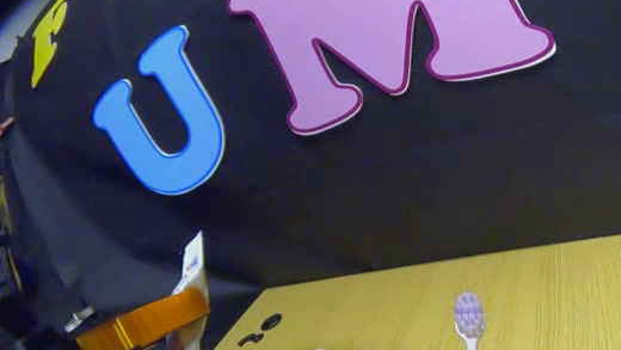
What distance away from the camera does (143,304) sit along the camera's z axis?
0.963 metres

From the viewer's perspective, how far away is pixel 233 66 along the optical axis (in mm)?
566

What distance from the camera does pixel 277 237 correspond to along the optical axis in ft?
2.451

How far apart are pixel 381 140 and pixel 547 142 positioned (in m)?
0.224

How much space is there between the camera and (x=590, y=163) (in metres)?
0.408

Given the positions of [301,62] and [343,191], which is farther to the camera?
[343,191]

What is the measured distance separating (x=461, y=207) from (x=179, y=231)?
2.056ft

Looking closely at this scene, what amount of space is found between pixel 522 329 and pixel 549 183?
0.233m

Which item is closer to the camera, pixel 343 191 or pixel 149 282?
pixel 343 191

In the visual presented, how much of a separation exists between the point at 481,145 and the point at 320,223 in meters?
0.323

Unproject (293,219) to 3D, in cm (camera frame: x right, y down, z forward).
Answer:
(-3.1, 8.8, 69.9)

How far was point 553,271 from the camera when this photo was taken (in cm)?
44.9

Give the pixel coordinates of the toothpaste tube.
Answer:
(186, 333)

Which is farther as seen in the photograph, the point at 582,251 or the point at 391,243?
the point at 391,243

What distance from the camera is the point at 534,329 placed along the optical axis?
36.3cm

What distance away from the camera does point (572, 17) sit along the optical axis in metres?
0.340

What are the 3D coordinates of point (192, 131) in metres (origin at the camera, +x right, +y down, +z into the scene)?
(-0.211, -0.096, 0.658)

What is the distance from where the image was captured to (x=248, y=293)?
92.4 cm
